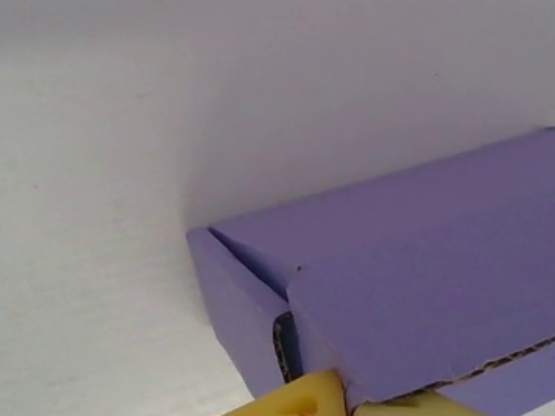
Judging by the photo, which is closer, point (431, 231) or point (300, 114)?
point (431, 231)

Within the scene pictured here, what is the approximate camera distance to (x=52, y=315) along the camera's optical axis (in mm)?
208

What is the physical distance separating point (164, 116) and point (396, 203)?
8.4 centimetres

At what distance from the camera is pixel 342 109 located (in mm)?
223

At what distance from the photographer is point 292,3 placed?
0.700 ft

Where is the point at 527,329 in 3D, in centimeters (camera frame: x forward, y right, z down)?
(8.8, 3.7, 1.8)

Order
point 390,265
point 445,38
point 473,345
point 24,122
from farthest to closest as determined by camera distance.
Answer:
point 445,38 → point 24,122 → point 390,265 → point 473,345

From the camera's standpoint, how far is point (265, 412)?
7.9 cm

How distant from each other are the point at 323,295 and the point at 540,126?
180 millimetres

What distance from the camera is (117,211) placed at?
0.208m

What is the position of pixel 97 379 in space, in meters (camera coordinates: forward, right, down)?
(0.214, -0.060, 0.057)

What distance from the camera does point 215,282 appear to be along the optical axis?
17.6 cm

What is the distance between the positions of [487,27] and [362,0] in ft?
0.177

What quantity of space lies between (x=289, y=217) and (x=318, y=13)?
0.250 ft

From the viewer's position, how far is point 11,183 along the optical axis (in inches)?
7.86

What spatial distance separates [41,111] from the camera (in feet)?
0.653

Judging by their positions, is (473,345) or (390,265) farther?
(390,265)

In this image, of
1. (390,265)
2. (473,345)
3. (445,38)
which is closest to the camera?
(473,345)

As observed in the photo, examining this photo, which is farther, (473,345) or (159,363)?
(159,363)

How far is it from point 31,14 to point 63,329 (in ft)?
0.331

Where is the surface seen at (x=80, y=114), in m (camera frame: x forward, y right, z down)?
(0.202, -0.063, -0.030)

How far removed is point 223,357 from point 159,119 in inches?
3.41

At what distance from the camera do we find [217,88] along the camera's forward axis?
21.1 cm
